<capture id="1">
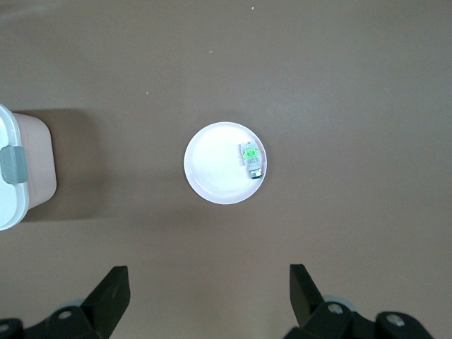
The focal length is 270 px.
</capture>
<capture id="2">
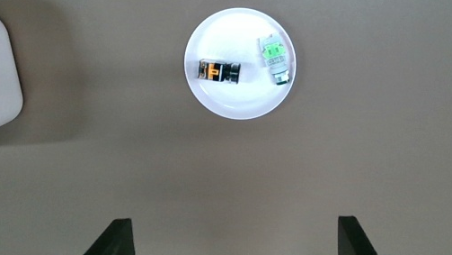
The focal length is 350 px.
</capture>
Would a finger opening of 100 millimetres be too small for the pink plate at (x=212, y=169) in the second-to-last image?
yes
